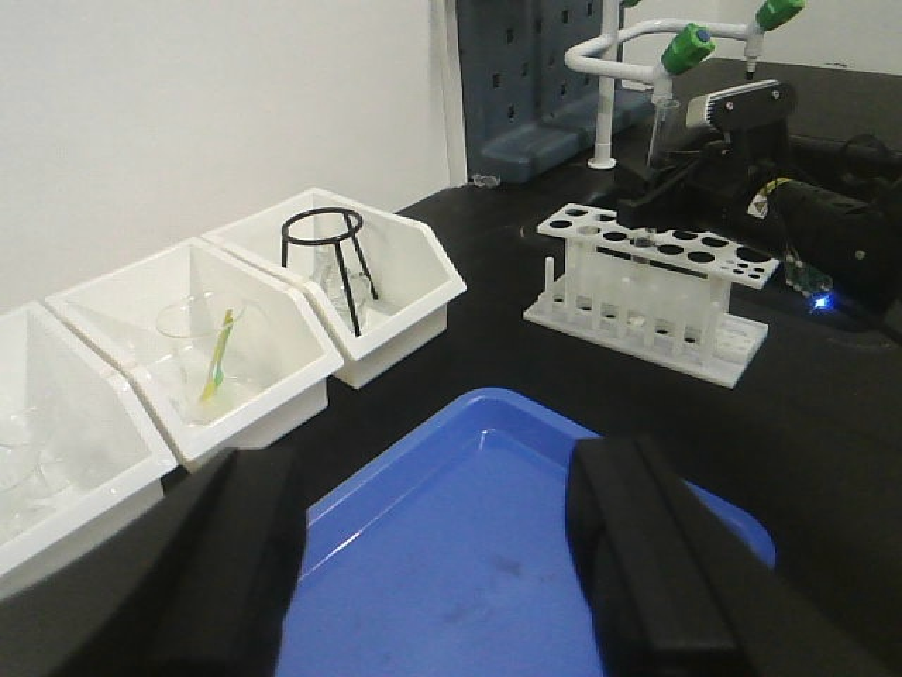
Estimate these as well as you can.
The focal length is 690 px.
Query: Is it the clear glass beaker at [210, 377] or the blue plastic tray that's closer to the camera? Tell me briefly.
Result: The blue plastic tray, it seems.
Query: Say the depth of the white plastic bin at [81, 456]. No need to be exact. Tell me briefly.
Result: Close to 59 centimetres.
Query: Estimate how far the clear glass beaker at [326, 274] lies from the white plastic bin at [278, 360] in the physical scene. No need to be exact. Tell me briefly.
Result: Looks like 9 centimetres.
